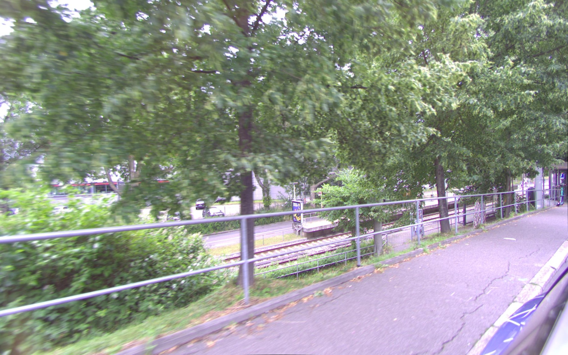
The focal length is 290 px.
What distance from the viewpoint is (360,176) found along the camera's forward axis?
28.5 feet

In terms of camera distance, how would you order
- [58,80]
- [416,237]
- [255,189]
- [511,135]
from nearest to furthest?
[58,80] < [255,189] < [511,135] < [416,237]

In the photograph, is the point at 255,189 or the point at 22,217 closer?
the point at 255,189

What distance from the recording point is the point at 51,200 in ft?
17.1

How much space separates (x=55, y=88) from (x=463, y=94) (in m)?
6.92

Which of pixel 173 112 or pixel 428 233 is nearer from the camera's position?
pixel 173 112

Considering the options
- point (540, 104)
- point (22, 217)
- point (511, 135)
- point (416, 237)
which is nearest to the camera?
point (22, 217)

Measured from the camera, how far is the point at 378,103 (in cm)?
397

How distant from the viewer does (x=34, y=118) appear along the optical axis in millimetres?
2525

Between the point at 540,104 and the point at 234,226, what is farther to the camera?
the point at 234,226

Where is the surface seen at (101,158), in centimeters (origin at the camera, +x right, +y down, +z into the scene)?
(-157, -13, 258)

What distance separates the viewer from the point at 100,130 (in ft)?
9.77

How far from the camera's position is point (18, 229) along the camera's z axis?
459cm

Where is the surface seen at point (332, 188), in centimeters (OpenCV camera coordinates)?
(302, 80, 1712)

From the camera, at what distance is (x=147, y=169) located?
336cm

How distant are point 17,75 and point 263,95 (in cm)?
270

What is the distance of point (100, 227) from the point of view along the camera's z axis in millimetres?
5206

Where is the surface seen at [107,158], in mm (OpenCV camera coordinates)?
(-1543, -132, 2631)

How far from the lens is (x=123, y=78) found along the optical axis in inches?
108

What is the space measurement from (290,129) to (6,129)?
4022mm

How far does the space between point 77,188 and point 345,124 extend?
4.94 meters

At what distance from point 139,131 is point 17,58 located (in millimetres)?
1110

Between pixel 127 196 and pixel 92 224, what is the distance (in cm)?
263
